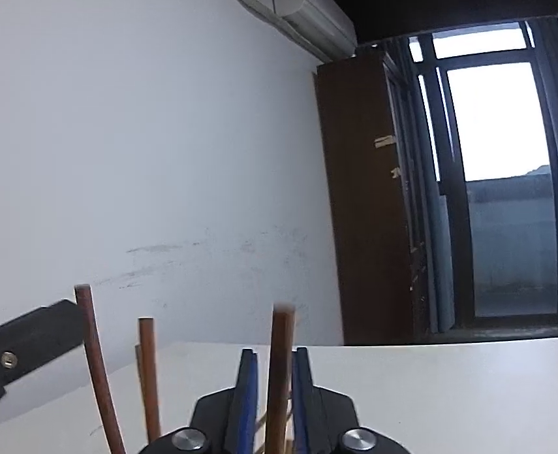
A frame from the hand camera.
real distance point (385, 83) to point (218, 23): 0.99 meters
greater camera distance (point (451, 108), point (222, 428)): Point (451, 108)
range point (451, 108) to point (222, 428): 3.20 meters
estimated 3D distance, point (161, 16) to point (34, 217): 0.82 meters
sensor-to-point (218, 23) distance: 1.47 meters
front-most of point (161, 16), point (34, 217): Point (34, 217)
